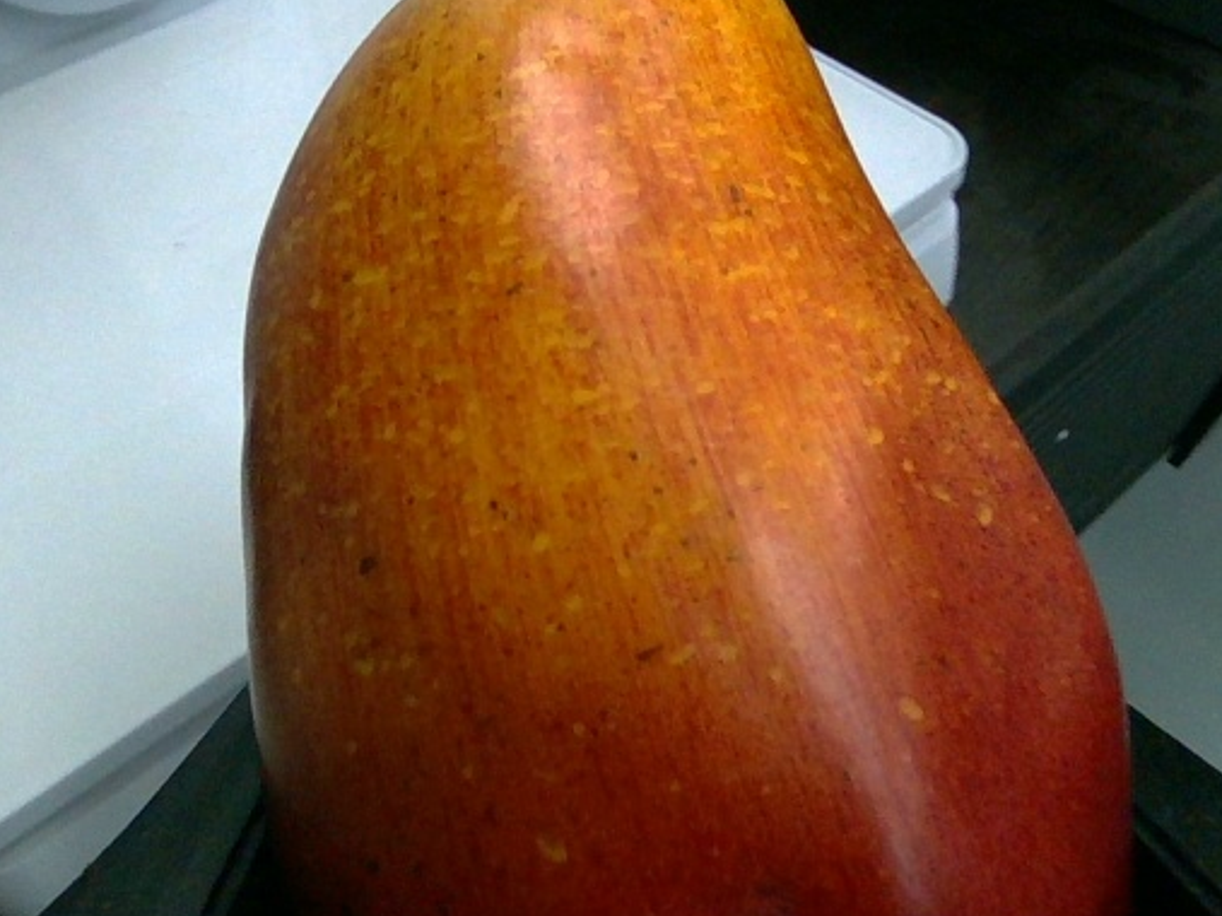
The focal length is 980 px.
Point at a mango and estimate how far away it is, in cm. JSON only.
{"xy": [656, 488], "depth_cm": 5.9}
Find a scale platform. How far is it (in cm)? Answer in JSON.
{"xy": [8, 394], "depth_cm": 27.9}
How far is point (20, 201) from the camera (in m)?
0.340
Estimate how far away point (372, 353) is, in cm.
6.6
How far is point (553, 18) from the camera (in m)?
0.073
